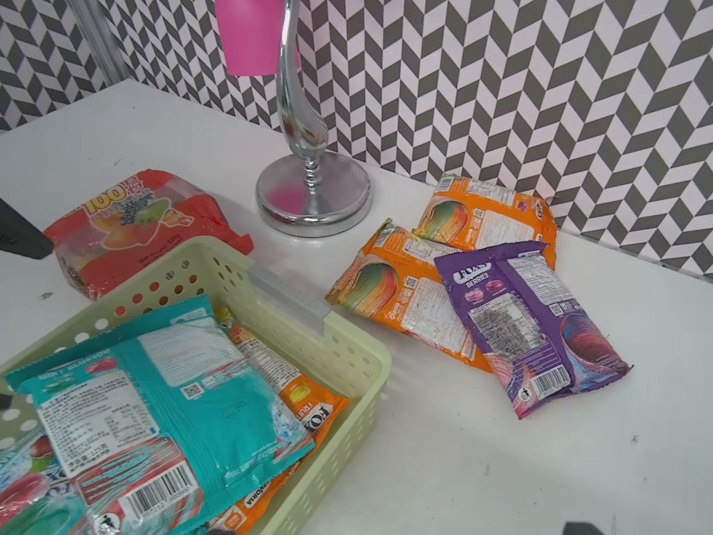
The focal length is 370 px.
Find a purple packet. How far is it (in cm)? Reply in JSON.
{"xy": [550, 355], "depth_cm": 33.1}
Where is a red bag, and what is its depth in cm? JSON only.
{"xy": [153, 211], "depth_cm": 40.0}
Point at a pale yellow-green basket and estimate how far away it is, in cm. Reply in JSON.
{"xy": [335, 352], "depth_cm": 29.5}
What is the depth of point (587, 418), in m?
0.330
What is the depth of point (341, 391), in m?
0.325
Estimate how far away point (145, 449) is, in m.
0.243
